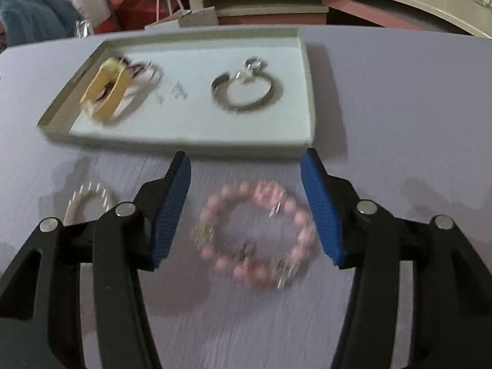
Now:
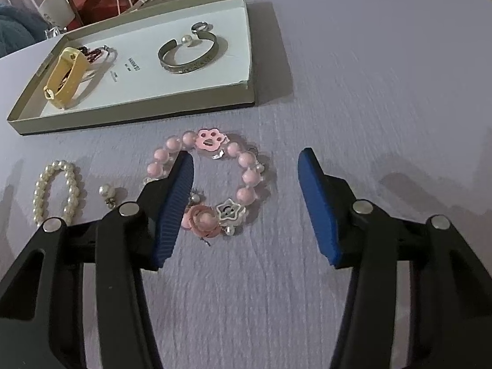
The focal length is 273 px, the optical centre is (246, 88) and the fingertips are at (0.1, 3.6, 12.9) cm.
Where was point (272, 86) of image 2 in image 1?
[327, 143]
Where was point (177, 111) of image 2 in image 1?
[229, 155]
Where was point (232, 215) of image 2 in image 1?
[283, 270]
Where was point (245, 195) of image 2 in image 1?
[298, 253]
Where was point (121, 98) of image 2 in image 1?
[168, 128]
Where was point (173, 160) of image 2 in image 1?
[226, 208]
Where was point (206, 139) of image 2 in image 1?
[264, 194]
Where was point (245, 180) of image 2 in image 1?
[300, 240]
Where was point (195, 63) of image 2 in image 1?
[250, 104]
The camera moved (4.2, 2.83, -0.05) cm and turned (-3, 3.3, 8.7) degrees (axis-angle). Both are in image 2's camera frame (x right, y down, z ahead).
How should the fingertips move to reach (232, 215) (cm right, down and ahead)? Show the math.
In image 1: (283, 270)
Lens distortion: too large to triangulate
Depth ≈ 15.4 cm
Right of the camera ≈ -0.8 cm
Down from the camera ≈ 7.8 cm
From the fingertips = (right, down, depth) - fingertips = (-0.8, 7.8, 15.4) - (0.1, 3.6, 12.9) = (-0.9, 4.2, 2.5) cm
Would the fingertips close on that exact spot? no
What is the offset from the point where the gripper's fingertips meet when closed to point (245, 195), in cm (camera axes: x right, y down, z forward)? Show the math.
In image 1: (298, 253)
Lens distortion: too large to triangulate
Depth ≈ 16.0 cm
Right of the camera ≈ -0.1 cm
Down from the camera ≈ 6.6 cm
From the fingertips = (right, down, depth) - fingertips = (-0.1, 6.6, 16.0) - (0.1, 3.6, 12.9) = (-0.2, 3.0, 3.1) cm
Would the fingertips close on that exact spot? no
